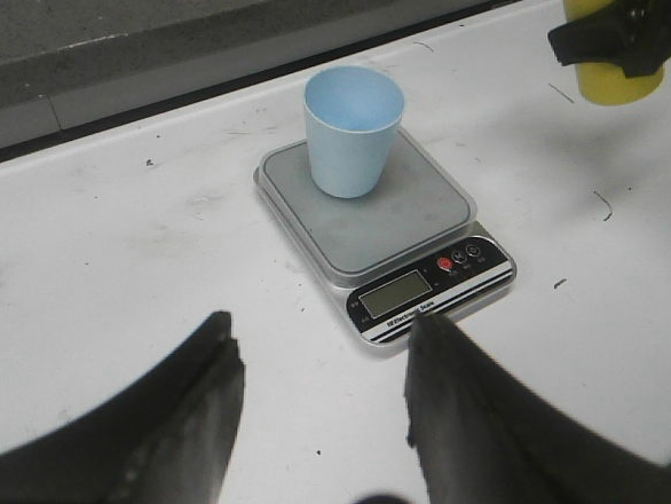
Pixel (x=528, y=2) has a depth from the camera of 74 centimetres.
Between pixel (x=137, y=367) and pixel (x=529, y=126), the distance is 44 centimetres.
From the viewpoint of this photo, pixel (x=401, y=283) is 43 centimetres away.
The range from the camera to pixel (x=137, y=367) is 40 centimetres.
